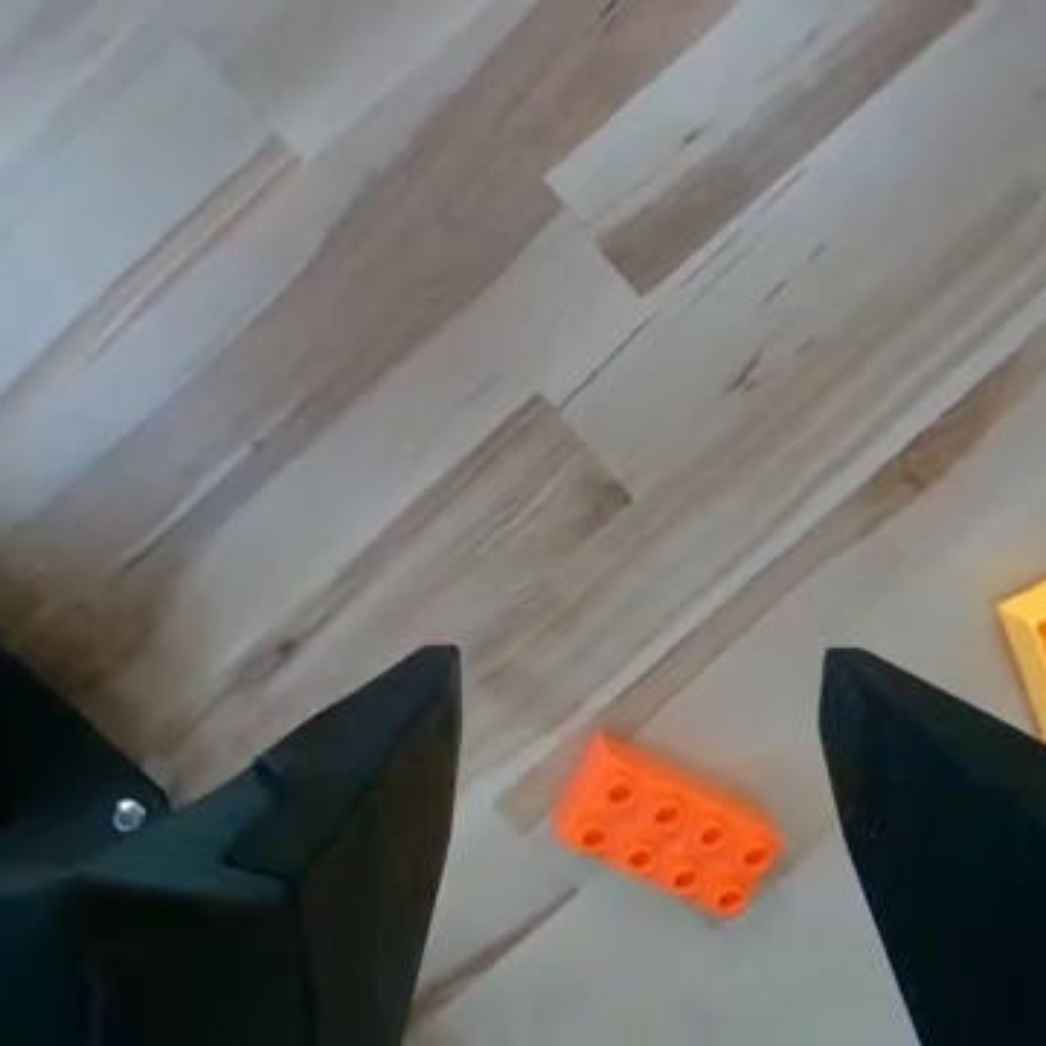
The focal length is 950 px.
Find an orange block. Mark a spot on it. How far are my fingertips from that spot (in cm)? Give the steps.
Where the fingertips would meet: at (658, 696), depth ≈ 11.0 cm
Orange block: at (643, 815), depth ≈ 28.4 cm
Forward = object depth - fingertip depth = 28.4 - 11.0 = 17.4 cm
Right of the fingertips ≈ 1.2 cm
Down from the fingertips ≈ 6.6 cm
Distance = √(forward² + right² + down²) = √(17.4² + 1.2² + 6.6²) = 18.6 cm
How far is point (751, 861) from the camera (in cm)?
29.1
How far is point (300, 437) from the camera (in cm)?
26.8
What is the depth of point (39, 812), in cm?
25.4
